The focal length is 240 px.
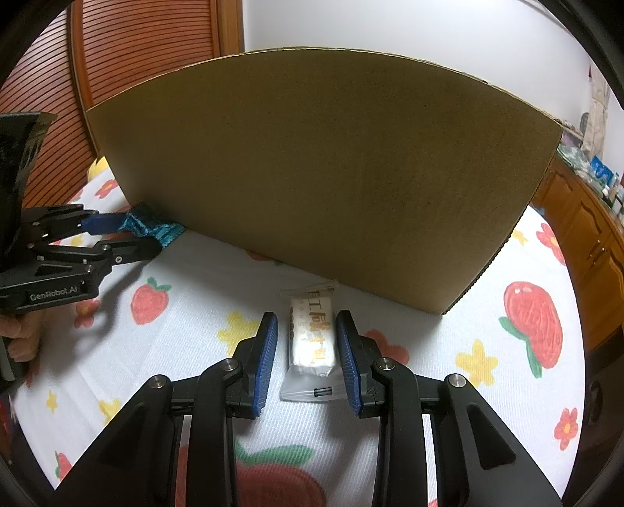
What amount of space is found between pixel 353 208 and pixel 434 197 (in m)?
0.03

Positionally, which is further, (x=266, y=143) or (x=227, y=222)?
(x=227, y=222)

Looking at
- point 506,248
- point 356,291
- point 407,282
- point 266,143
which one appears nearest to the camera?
point 266,143

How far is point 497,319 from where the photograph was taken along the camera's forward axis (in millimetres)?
120

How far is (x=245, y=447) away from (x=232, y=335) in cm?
6.2

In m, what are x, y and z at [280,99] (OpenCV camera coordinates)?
(-0.009, -0.054, 0.069)

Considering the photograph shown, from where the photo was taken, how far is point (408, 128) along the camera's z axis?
0.06 metres

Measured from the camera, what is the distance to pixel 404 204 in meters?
0.08

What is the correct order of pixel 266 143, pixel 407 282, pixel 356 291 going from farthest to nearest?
pixel 356 291 → pixel 407 282 → pixel 266 143

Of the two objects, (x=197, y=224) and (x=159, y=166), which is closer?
(x=159, y=166)

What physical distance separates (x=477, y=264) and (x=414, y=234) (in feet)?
0.11

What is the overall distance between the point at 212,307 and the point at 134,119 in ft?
0.42

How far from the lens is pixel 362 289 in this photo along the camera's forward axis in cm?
13.9

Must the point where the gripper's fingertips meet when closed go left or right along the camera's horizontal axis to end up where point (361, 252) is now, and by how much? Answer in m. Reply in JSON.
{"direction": "right", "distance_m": 0.026}

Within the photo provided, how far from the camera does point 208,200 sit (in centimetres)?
13.4

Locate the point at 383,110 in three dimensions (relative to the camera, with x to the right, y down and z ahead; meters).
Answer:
(0.023, -0.044, 0.059)

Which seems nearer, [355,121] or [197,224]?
[355,121]

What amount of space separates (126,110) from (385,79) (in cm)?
14.5

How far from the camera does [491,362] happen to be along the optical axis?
0.10m

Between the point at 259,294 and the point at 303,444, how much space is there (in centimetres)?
8.8

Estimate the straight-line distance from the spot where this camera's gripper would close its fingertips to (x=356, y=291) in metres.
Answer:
0.04

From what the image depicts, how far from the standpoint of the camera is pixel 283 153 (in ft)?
0.29

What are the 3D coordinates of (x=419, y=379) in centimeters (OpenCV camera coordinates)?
(4.2, 4.5, 7.3)

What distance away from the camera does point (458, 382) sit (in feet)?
0.21

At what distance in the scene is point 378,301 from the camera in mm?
135

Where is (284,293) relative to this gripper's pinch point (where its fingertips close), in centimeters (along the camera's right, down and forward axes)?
(-1.3, -1.6, 1.1)

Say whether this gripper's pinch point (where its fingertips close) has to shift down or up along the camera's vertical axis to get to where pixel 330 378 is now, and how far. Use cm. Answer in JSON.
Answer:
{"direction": "down", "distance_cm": 1.9}
